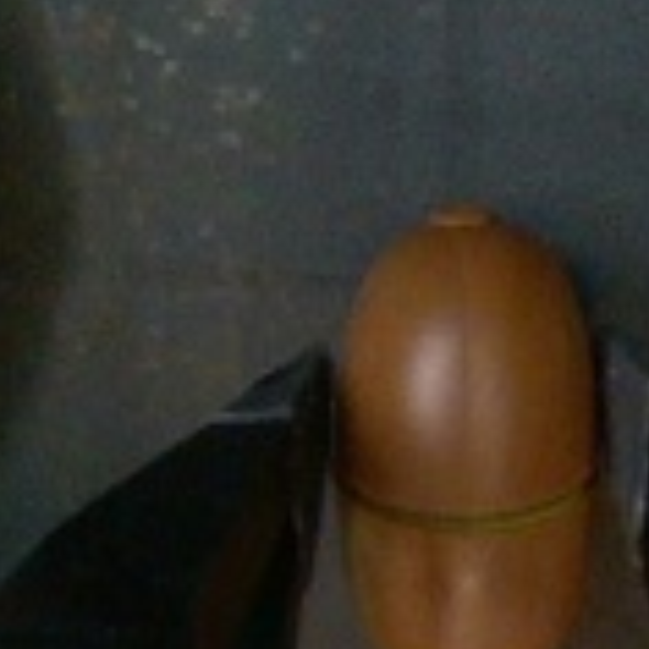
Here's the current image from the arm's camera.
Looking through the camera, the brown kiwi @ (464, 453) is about 12.2 cm away.
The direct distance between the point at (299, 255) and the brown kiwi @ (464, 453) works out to 5.5 cm.
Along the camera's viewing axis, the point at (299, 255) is 16.5 cm out.
